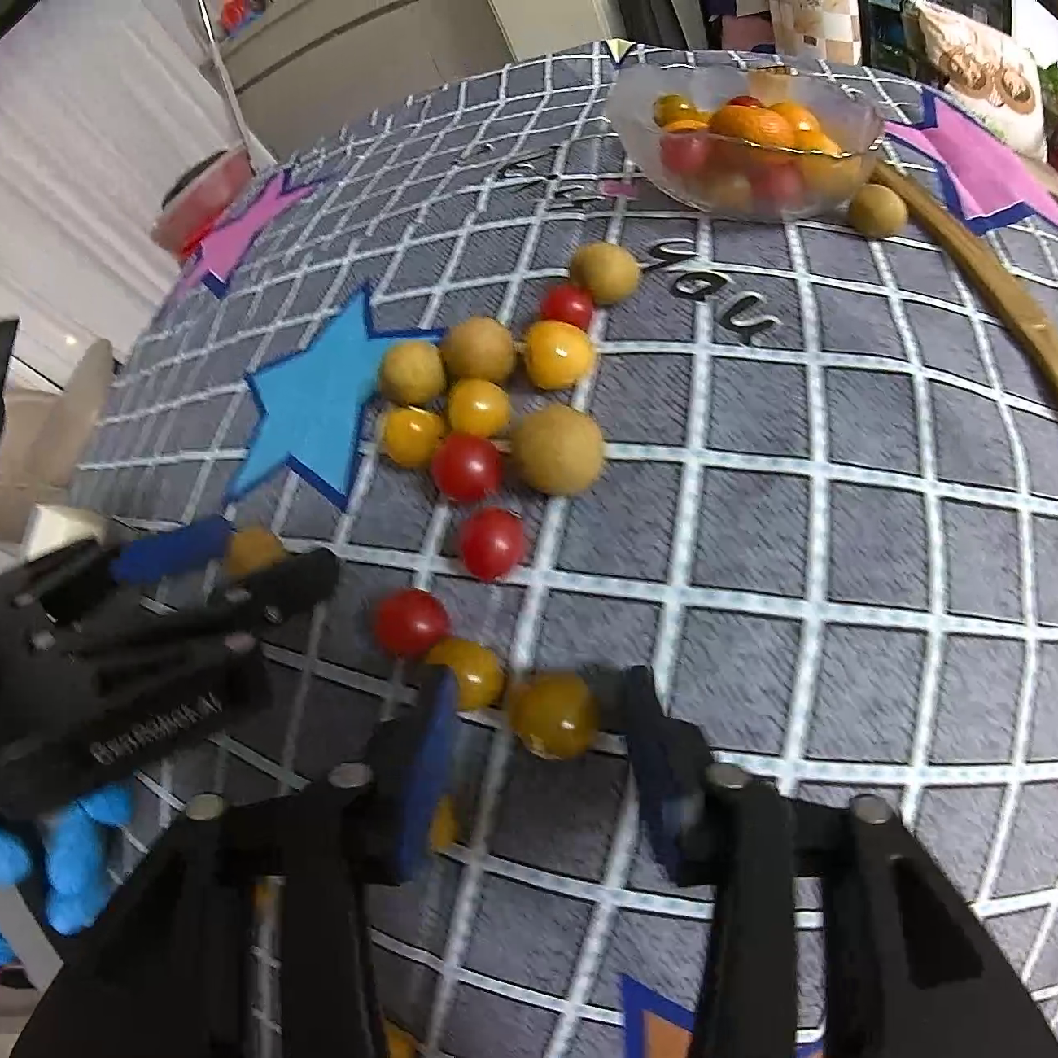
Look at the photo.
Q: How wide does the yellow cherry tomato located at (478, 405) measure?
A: 21 millimeters
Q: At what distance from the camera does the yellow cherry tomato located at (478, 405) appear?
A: 156 millimeters
